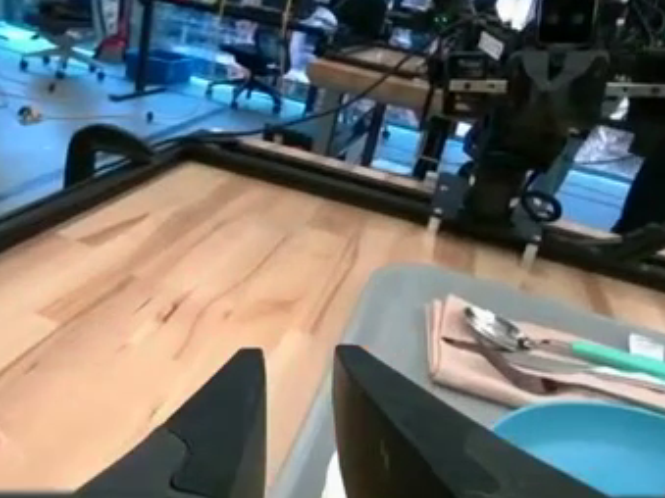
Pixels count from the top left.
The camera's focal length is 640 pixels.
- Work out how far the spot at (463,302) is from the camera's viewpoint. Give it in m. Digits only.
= 0.542
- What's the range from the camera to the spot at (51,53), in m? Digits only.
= 4.984
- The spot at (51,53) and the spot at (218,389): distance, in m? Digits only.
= 5.645
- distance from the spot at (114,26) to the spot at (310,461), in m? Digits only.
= 5.467
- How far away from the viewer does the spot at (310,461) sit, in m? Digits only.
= 0.328
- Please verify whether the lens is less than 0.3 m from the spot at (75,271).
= No.
